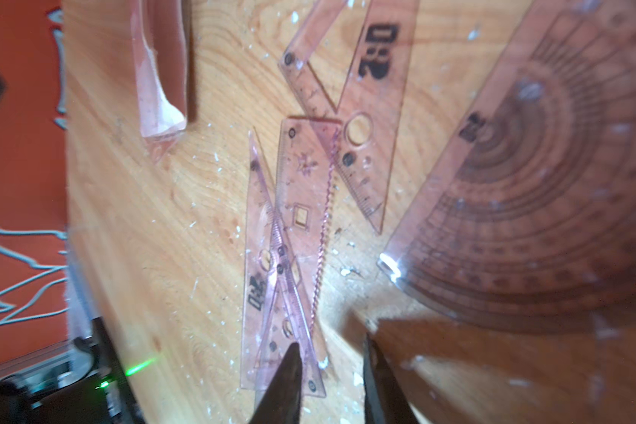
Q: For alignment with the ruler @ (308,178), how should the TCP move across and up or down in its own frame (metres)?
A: 0.011 metres to the left; 0.051 metres up.
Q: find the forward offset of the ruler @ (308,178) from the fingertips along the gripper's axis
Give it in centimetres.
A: 3.9 centimetres.
